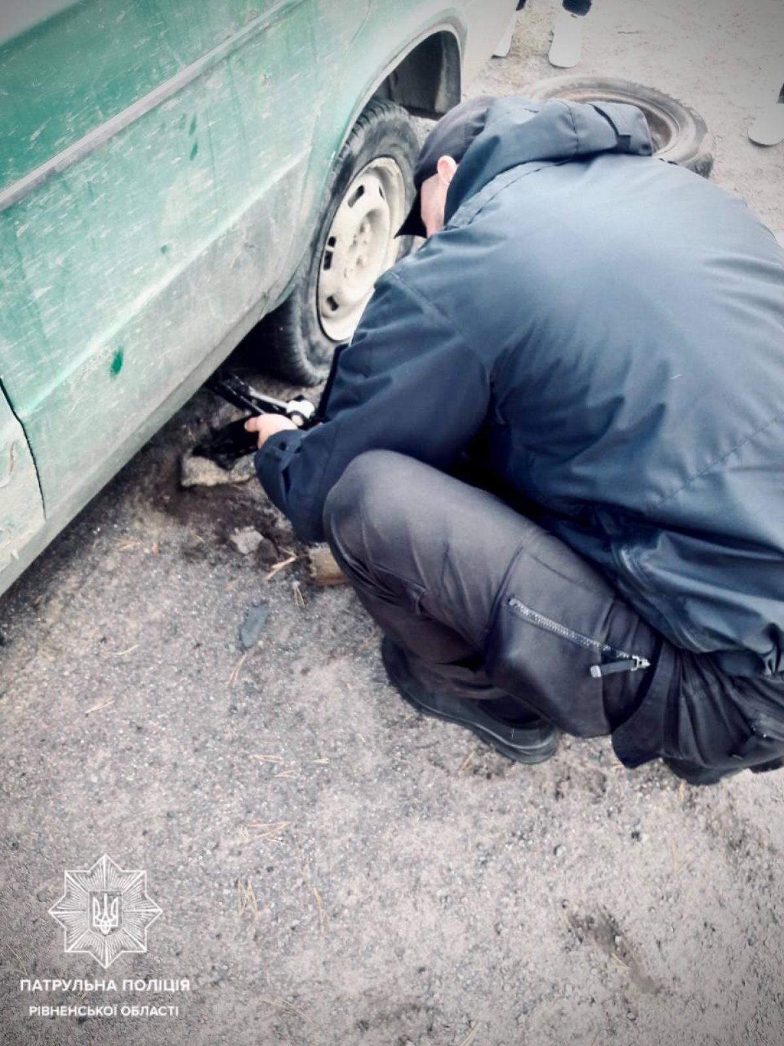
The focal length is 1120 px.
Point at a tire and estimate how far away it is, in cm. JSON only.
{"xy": [344, 247], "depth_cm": 215.7}
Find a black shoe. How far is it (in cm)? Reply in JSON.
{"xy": [472, 714], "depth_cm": 184.6}
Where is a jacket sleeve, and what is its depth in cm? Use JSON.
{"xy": [381, 404], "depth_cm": 157.3}
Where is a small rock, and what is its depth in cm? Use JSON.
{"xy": [213, 471], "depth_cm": 210.1}
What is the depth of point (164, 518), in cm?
205.4
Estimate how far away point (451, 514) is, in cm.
157.2
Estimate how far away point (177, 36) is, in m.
1.478
